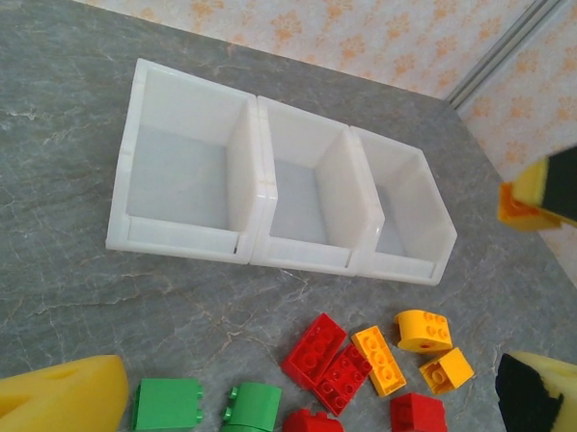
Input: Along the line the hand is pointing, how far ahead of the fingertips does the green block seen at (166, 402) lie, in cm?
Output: 10.8 centimeters
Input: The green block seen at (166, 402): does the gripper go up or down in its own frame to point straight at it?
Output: down
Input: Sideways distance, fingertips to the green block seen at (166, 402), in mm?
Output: 96 millimeters left
